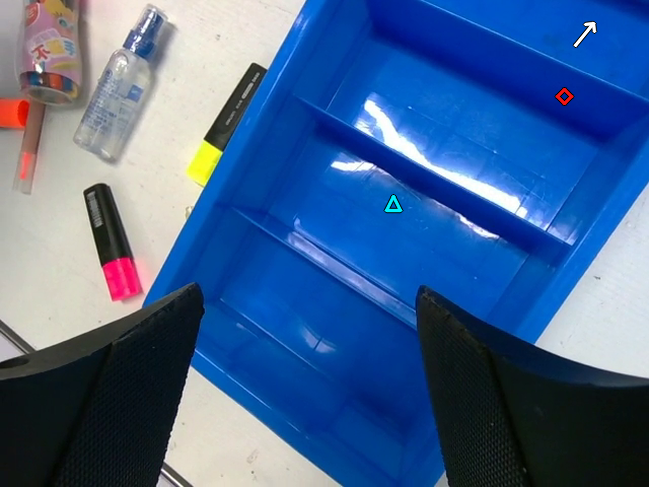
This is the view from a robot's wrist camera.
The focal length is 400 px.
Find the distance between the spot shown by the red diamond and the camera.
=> 23.7 cm
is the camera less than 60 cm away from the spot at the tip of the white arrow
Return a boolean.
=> true
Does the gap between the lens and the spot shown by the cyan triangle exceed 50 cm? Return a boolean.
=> false
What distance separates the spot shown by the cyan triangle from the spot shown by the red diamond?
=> 12.3 cm
